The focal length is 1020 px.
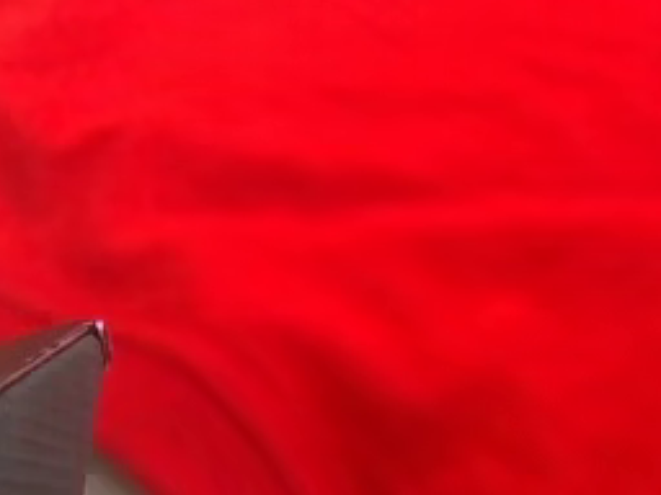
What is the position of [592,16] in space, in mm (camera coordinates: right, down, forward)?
(57, -50, 220)

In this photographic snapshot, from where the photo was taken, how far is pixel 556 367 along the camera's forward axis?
17.6cm

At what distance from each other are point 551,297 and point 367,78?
61 mm

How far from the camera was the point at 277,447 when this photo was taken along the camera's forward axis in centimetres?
16.1

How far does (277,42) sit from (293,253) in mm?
54

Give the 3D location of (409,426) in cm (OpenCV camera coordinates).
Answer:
(1.3, 2.9, 16.4)

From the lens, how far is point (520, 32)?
224 millimetres

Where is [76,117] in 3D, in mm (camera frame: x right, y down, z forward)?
(-48, -24, 192)

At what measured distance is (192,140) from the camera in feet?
0.627

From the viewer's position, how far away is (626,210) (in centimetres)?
19.8

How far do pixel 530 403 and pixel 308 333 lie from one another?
39 mm

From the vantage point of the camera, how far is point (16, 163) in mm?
190

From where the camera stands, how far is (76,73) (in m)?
0.200

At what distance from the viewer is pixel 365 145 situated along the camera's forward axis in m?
0.199

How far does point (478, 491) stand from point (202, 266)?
6.0cm

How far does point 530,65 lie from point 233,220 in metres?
0.074

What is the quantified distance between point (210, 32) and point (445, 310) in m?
0.079

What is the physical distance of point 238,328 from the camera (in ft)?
0.561
